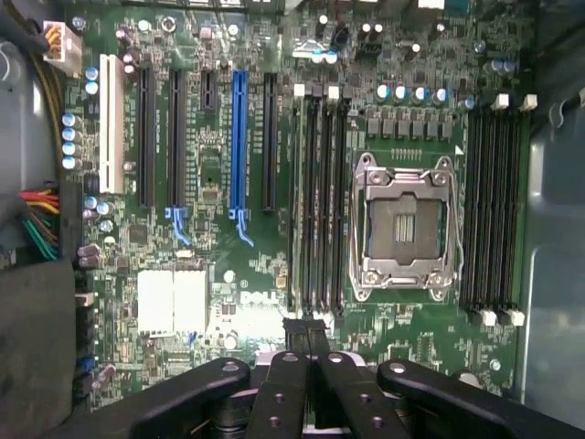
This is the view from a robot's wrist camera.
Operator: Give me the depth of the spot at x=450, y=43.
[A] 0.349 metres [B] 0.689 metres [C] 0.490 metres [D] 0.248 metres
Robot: [D]
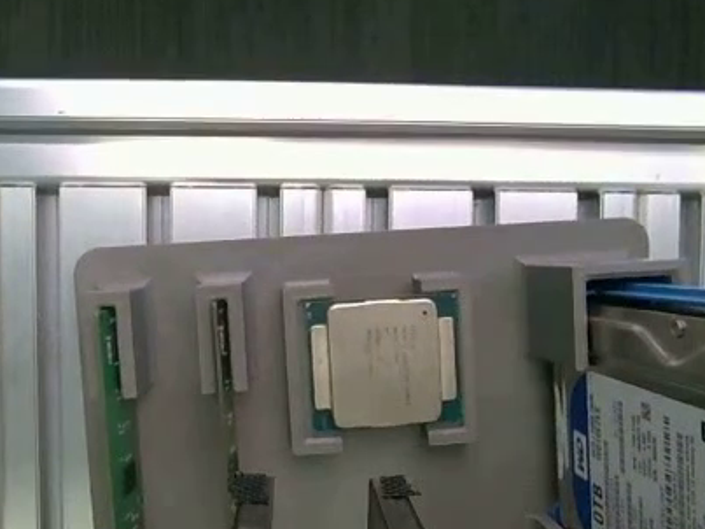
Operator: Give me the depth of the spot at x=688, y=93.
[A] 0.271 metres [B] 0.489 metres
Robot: [A]
